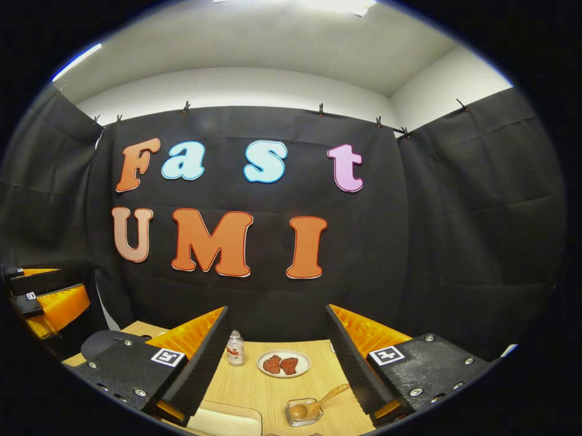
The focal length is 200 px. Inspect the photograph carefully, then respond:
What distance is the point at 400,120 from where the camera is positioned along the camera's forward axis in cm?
196.8

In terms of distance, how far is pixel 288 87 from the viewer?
1593mm

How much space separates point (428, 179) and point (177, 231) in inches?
50.42

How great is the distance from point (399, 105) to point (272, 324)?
3.060m

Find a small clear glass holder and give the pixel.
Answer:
(302, 412)

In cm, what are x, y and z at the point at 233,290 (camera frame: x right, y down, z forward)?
(-23.5, 34.1, 72.9)

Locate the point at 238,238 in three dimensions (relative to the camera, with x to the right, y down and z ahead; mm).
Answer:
(-210, 95, 758)

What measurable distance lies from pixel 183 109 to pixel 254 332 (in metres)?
1.345

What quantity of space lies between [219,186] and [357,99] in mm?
2198

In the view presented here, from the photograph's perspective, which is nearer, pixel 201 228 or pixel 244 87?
pixel 201 228

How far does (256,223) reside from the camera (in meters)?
0.778

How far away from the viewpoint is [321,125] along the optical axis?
95.0cm

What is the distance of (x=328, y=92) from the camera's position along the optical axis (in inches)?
69.34

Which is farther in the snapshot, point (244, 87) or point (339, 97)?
point (339, 97)

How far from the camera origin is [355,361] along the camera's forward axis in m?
0.066

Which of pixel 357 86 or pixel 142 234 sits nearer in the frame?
pixel 142 234

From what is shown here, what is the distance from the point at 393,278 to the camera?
83.7 centimetres

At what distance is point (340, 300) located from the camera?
780mm
